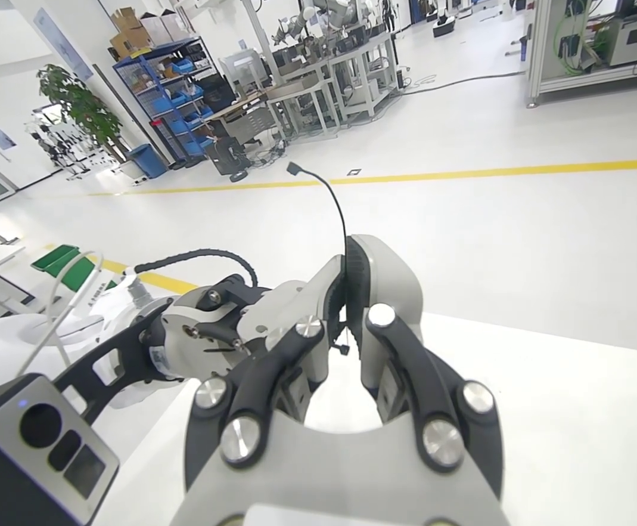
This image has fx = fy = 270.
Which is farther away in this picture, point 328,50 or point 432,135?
point 328,50
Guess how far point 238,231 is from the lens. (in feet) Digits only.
8.5
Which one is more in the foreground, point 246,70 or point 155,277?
point 155,277
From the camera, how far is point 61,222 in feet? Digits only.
16.4
